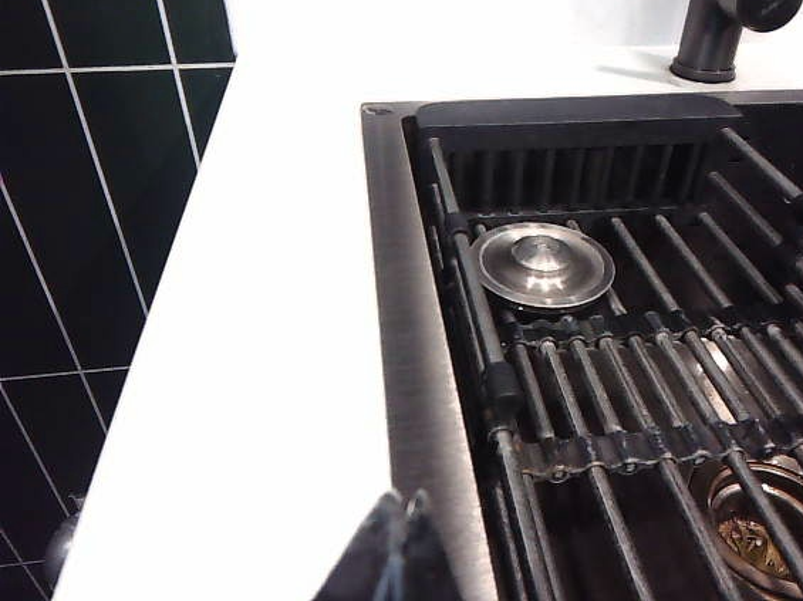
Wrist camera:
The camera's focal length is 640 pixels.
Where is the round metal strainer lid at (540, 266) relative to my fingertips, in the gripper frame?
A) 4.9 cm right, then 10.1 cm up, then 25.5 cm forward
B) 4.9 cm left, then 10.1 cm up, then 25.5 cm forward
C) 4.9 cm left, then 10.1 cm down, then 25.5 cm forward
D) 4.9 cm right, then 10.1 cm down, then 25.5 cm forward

D)

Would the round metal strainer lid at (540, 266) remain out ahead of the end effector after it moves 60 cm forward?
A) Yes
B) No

B)

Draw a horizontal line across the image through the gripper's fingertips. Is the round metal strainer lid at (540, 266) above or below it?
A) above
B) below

A)

